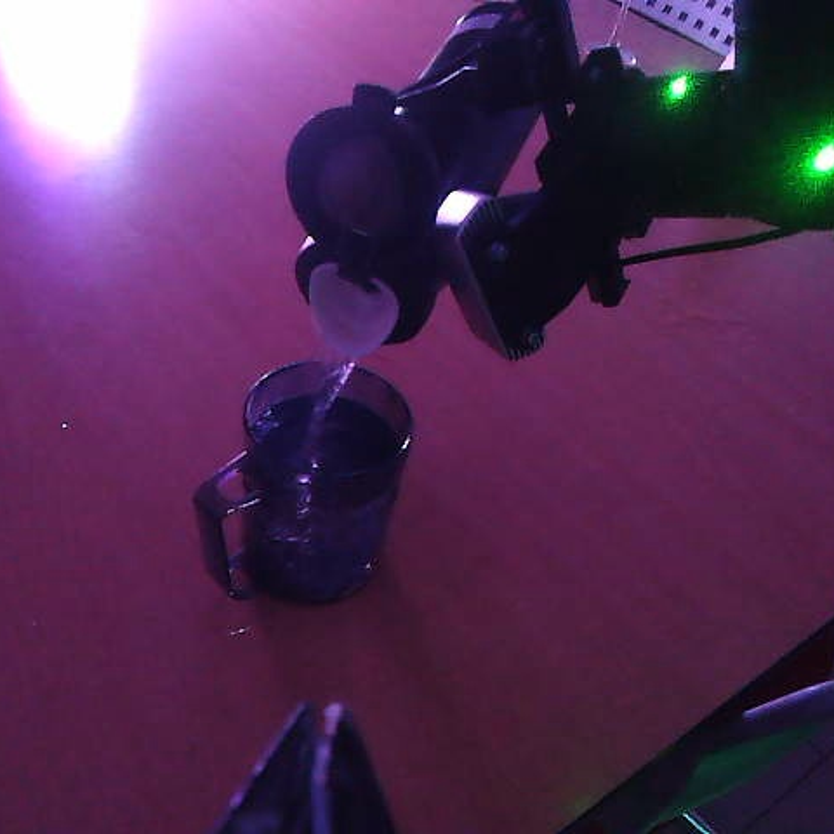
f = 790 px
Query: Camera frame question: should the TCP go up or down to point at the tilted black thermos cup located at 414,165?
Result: up
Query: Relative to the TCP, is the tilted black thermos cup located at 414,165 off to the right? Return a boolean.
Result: true
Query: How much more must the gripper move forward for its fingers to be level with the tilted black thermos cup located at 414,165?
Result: ~235 mm
